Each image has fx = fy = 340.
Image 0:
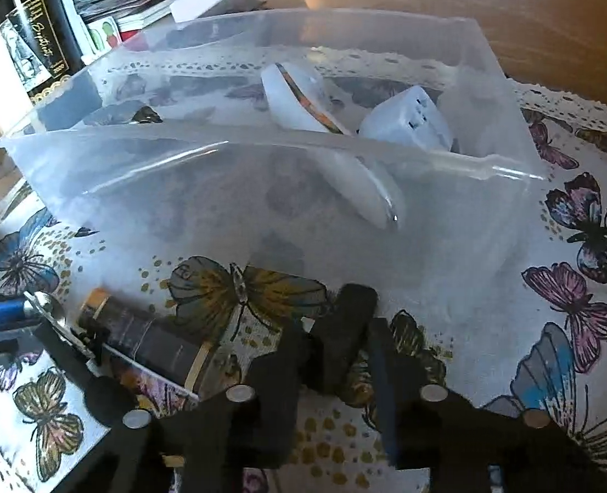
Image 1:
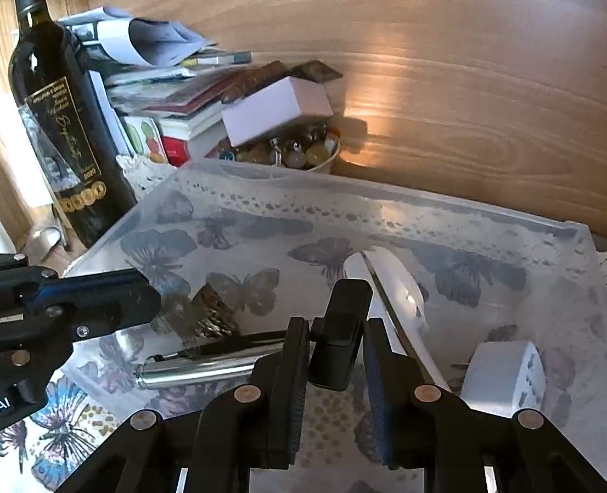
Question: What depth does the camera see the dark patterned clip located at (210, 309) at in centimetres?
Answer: 19.1

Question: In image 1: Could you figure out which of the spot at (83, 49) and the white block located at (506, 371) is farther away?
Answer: spot at (83, 49)

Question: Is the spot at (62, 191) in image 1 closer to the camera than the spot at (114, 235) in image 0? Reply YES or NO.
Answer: NO.

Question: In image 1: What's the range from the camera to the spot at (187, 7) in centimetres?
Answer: 28.2

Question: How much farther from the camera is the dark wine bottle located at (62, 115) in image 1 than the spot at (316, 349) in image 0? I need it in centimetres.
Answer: 9.4

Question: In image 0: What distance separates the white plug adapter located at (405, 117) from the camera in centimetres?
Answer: 13.3

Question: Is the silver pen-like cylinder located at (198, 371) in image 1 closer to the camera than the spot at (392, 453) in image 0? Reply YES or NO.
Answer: NO.

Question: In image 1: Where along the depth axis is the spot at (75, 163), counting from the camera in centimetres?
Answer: 23.0

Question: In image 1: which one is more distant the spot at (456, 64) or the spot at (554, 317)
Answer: spot at (456, 64)

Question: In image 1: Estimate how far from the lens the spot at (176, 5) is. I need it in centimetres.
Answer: 28.3

